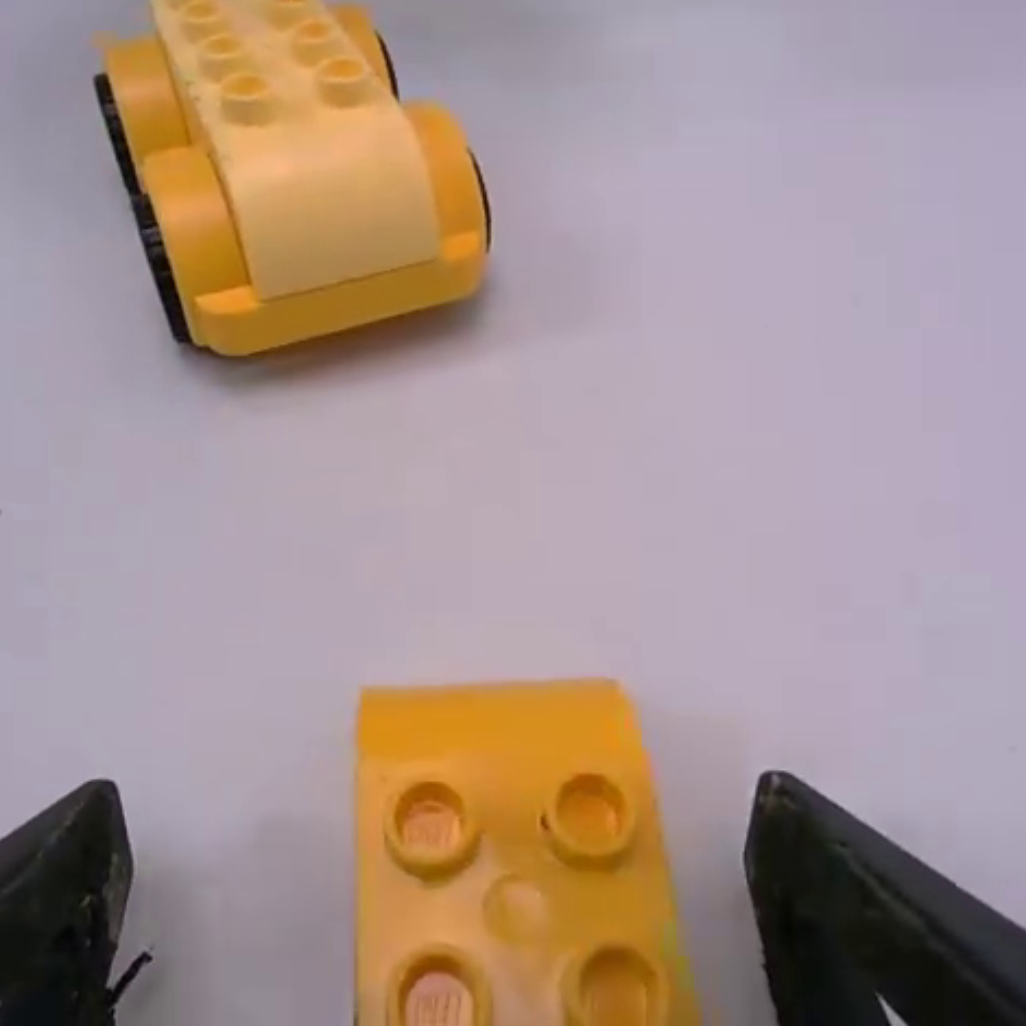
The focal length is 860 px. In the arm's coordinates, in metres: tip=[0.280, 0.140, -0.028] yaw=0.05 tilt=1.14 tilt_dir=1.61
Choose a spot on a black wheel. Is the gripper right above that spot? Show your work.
Black wheel: at (99, 81)
Spot straight below the gripper: (441, 825)
Error right in the picture ≈ -0.067 m
Error up in the picture ≈ 0.140 m
Picture right, in the arm's axes = (cos(yaw), sin(yaw)) = (cos(0.05), sin(0.05)) = (0.999, 0.050)
Picture up, in the arm's axes = (-sin(yaw), cos(yaw)) = (-0.050, 0.999)
Move = error right × picture right + error up × picture up = -0.067 × (0.999, 0.050) + 0.140 × (-0.050, 0.999) = (-0.074, 0.137) m
Target = tip + move = (0.280, 0.140) + (-0.074, 0.137) = (0.206, 0.277) m
Distance to move = √((-0.074)² + 0.137²) = 0.156 m
Lined up (within 0.02 m)? 0.156 ≥ 0.02, so no
